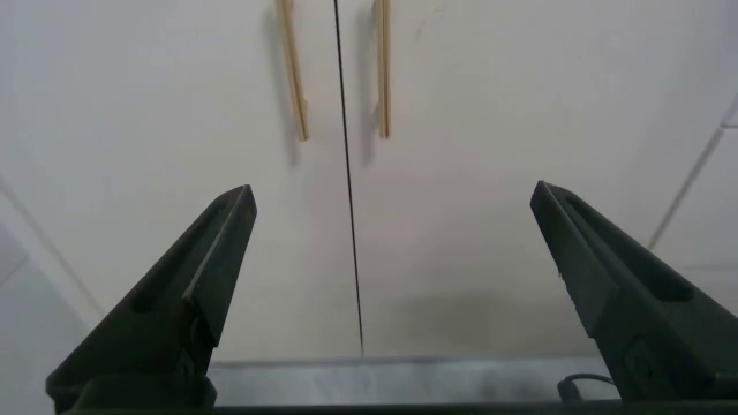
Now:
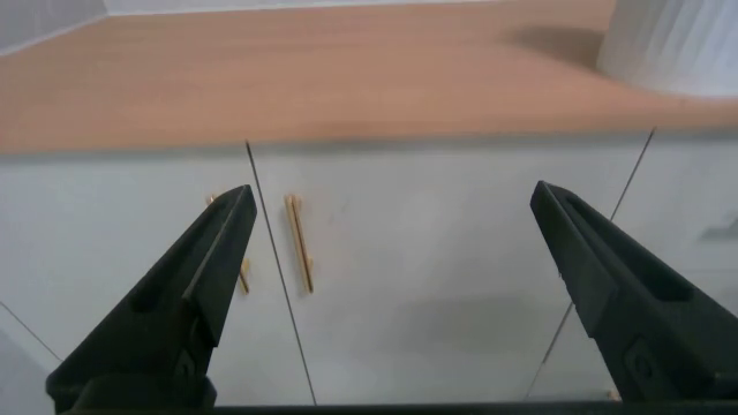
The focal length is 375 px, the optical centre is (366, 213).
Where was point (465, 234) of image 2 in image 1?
[587, 63]
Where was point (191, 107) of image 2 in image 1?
out of view
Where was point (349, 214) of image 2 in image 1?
[450, 22]
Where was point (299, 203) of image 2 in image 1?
out of view
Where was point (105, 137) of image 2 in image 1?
out of view
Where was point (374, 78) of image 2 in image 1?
out of view
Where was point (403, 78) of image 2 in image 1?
out of view
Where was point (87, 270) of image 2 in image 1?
[97, 118]
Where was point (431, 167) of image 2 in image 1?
out of view
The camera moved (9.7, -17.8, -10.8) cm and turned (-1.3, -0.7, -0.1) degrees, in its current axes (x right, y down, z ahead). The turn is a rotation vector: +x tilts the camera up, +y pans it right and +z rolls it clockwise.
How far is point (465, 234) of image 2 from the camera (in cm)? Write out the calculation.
Same point in image 1: (587, 63)
Lens distortion: small
Corrected for the turn = (587, 63) rotated by (1.3, 0.7, 0.1) degrees = (596, 52)
Disparity in y = 52 - 234 = -182 px
Pixels from centre = 52 - 213 = -161 px
Depth = (focal length * move down - pixels from centre * move ahead) / disparity = (375 * (-17.8) - (-161) * (-10.8)) / (-182) = (-6675 - 1738.8) / (-182) = -8413.8 / (-182) = 46.2 cm
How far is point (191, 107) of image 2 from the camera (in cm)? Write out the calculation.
Same point in image 1: out of view, so can't triangulate
Estimated depth ~ 36.4 cm
